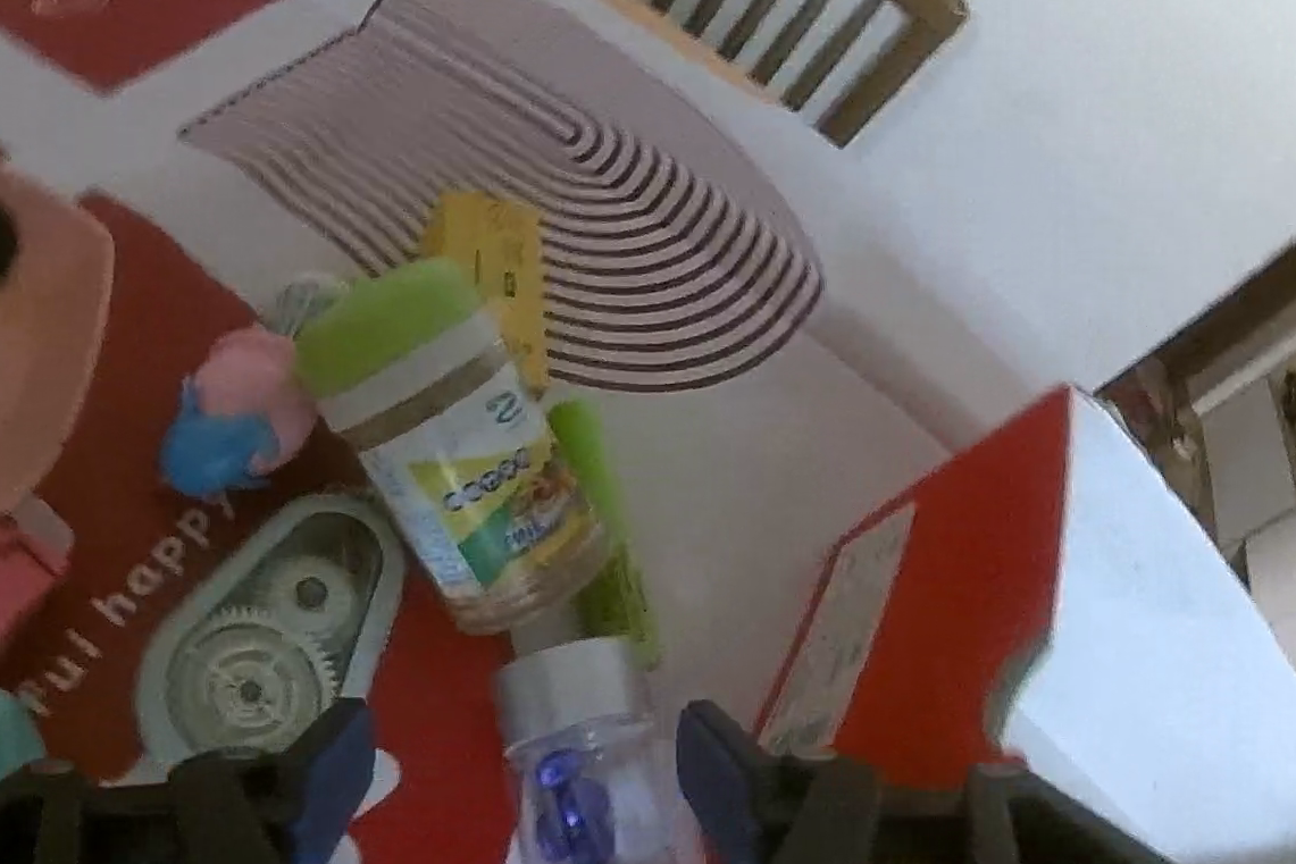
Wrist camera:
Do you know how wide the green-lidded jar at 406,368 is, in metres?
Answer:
The breadth of the green-lidded jar at 406,368 is about 0.039 m.
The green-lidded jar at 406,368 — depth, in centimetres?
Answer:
The estimated depth of the green-lidded jar at 406,368 from the camera is 17.1 cm.
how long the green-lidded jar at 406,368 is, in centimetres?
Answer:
Lengthwise, the green-lidded jar at 406,368 comes in at around 8.2 cm.
